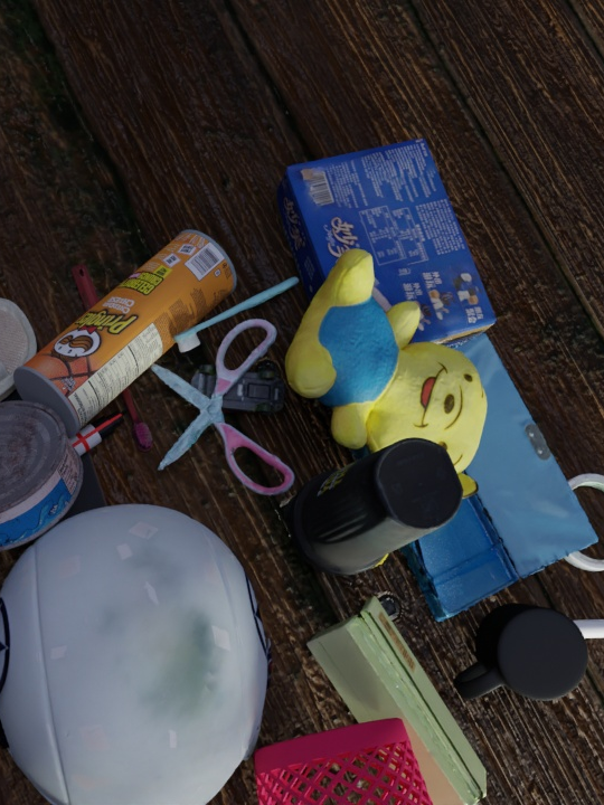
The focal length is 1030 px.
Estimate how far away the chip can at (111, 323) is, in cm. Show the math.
Opposite edges: (41, 403), (220, 245)
True size across the line of sight ≈ 21.3 cm
Size in the image = sqrt((220 - 41)^2 + (403 - 245)^2) = 239 px
Depth = focal length * true size / size in the image = 1030 * 21.3 / 239 = 91.8 cm
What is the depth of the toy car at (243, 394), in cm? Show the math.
Opposite edges: (191, 383), (285, 383)
True size across the line of sight ≈ 8.8 cm
Size in the image = 285 - 191 = 94 px
Depth = focal length * true size / size in the image = 1030 * 8.8 / 94 = 96.4 cm
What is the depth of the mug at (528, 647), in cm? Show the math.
Opposite edges: (457, 674), (584, 674)
True size across the line of sight ≈ 11.3 cm
Size in the image = 584 - 457 = 127 px
Depth = focal length * true size / size in the image = 1030 * 11.3 / 127 = 91.6 cm
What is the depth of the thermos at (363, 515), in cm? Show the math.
Opposite edges: (296, 542), (458, 474)
True size across the line of sight ≈ 14.7 cm
Size in the image = sqrt((458 - 296)^2 + (542 - 474)^2) = 176 px
Depth = focal length * true size / size in the image = 1030 * 14.7 / 176 = 86.0 cm
